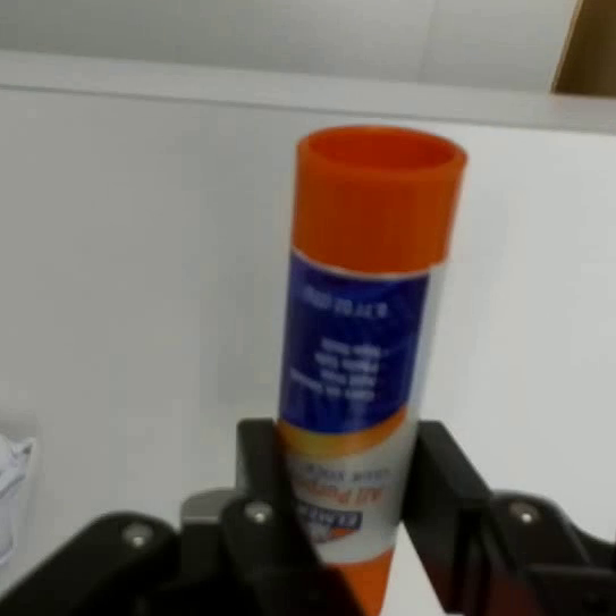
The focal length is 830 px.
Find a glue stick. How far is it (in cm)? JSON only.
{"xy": [359, 363], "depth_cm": 14.1}
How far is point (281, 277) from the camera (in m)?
0.232
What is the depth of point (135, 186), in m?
0.216
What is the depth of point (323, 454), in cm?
15.2
